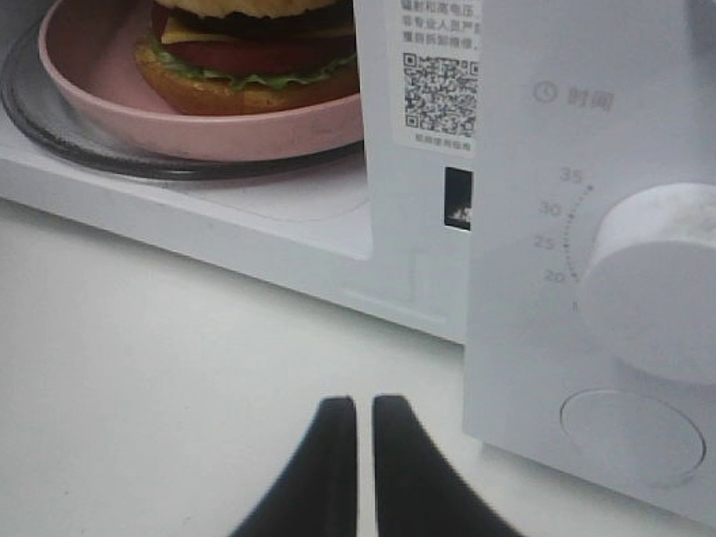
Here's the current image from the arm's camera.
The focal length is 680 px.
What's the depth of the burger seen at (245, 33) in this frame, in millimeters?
273
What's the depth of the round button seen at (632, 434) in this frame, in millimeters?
178
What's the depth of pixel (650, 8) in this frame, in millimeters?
109
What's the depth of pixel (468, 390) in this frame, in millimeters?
198
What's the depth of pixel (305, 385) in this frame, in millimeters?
246
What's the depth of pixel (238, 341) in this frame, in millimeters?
263
